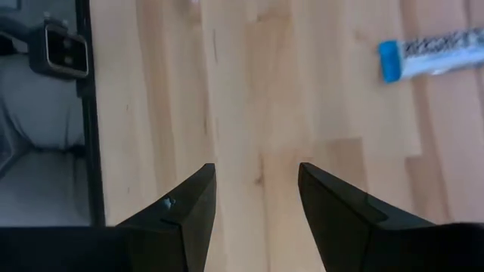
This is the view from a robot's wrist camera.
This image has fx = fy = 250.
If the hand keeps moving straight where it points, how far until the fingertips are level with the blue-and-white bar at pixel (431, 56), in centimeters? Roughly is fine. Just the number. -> 10
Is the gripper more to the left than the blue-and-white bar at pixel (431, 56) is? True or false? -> True
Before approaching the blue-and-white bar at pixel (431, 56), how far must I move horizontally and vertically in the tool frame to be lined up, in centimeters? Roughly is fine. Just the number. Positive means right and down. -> [14, -5]
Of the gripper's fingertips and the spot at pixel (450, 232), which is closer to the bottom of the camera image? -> The spot at pixel (450, 232)
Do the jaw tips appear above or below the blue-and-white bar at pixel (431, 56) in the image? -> Below
